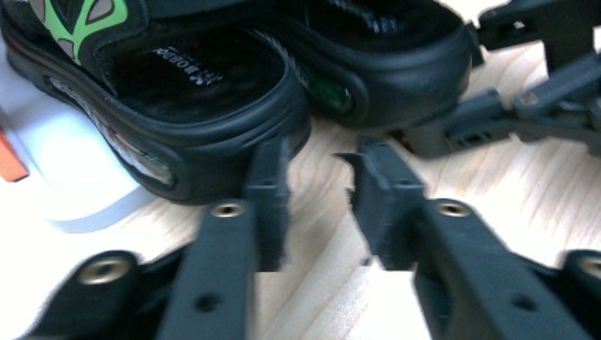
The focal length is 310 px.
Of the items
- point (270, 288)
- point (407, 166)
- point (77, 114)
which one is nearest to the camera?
point (407, 166)

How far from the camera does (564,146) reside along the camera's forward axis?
0.167 metres

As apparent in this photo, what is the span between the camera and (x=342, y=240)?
0.409 ft

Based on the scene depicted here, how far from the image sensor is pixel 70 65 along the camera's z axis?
112 millimetres

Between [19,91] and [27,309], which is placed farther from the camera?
[19,91]

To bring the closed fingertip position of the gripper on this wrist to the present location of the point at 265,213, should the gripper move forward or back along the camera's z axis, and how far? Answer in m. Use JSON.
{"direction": "back", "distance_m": 0.032}

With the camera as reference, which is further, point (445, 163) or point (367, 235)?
point (445, 163)

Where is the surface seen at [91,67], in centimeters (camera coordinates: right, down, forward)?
(-7.2, -3.5, 10.5)

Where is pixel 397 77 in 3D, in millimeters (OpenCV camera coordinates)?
(36, -34, 113)

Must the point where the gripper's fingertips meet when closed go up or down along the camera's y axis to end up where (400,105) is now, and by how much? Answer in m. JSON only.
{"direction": "up", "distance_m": 0.020}

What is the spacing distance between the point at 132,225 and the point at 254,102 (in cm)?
6.9

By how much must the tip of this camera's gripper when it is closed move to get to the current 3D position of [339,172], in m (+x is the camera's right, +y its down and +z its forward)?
(0.013, 0.006, 0.036)

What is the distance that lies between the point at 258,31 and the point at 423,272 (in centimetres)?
11.3

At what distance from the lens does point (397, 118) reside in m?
0.122

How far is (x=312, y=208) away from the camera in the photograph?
131 millimetres

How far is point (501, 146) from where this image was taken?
6.39 inches

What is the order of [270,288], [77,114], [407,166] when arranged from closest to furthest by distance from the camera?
[407,166], [270,288], [77,114]

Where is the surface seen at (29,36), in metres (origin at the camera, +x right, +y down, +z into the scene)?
(-0.111, -0.055, 0.125)

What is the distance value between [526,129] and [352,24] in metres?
0.079

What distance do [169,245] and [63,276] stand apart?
0.036 metres

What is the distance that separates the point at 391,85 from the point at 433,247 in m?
0.070

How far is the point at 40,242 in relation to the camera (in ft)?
0.372

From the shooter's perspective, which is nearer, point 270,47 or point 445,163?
point 270,47

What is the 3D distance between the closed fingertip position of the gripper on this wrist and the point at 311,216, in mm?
32

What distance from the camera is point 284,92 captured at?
0.108m

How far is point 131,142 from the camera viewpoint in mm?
105

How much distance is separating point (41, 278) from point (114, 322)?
0.086 metres
